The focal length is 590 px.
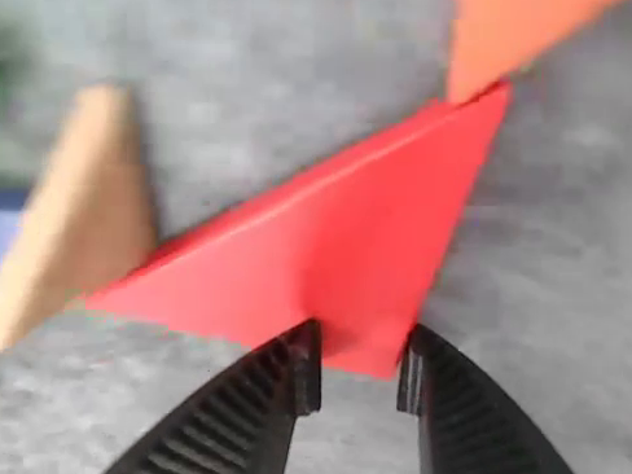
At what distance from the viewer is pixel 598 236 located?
100 mm

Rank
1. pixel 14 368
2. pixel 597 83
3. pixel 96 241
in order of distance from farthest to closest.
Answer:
1. pixel 14 368
2. pixel 96 241
3. pixel 597 83

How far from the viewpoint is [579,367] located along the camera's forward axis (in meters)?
0.118

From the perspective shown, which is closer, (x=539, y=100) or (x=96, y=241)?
(x=539, y=100)

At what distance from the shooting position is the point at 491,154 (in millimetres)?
95

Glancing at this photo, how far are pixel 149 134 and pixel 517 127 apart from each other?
6.1 centimetres

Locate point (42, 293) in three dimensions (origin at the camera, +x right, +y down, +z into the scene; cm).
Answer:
(-4.6, 1.0, 10.3)

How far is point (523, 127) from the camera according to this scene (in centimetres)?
9.1

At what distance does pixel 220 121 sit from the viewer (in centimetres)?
10.0

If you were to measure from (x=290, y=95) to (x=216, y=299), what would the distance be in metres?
0.046

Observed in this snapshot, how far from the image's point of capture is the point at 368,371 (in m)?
0.128

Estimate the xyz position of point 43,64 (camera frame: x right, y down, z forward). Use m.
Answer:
(-0.044, -0.028, 0.099)

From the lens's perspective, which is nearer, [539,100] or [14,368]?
[539,100]

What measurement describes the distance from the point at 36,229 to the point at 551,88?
0.283ft

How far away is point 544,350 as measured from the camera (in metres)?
0.117

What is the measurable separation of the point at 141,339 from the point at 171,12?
7.4 cm

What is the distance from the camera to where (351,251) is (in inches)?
4.20

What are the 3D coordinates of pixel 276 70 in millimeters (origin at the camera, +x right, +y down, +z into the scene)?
(-6, -26, 93)

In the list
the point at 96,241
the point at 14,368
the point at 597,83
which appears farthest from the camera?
the point at 14,368

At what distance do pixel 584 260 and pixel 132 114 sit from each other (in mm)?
83

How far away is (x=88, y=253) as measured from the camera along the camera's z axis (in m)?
0.109

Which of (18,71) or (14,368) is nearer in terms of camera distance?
(18,71)
